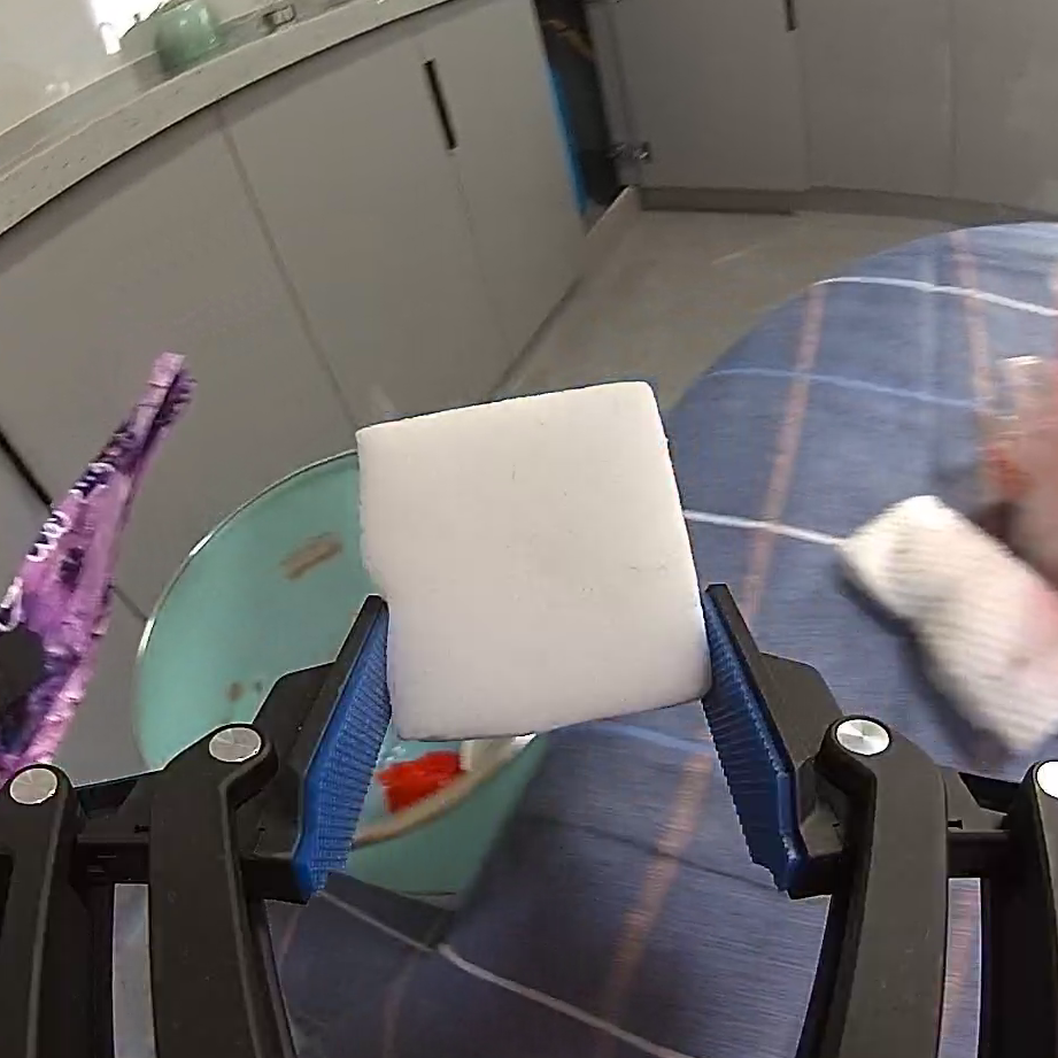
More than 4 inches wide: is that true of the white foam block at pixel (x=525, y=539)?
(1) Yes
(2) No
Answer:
2
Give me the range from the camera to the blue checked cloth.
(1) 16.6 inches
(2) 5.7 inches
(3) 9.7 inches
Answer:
2
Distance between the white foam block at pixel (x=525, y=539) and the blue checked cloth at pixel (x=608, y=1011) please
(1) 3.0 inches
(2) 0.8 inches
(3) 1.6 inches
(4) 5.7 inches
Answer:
4
